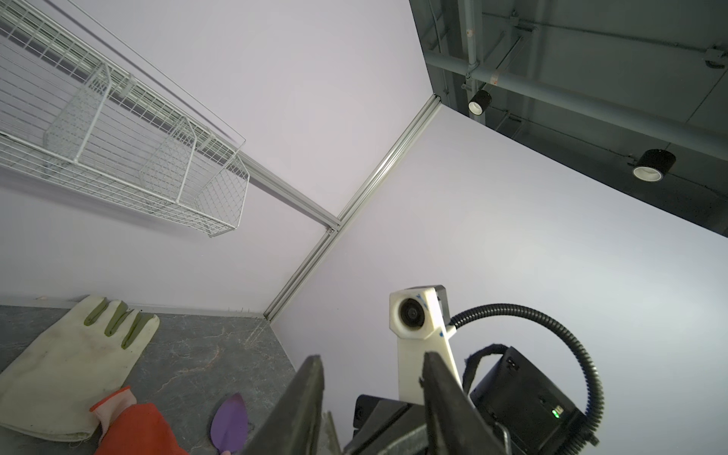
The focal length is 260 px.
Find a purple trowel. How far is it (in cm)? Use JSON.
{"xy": [230, 421], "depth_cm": 49.3}
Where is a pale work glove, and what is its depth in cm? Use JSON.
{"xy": [74, 363], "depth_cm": 39.7}
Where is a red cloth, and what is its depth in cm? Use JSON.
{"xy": [137, 429], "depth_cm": 37.4}
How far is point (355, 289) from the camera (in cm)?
83.3
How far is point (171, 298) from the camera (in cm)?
63.3
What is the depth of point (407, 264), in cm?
79.7
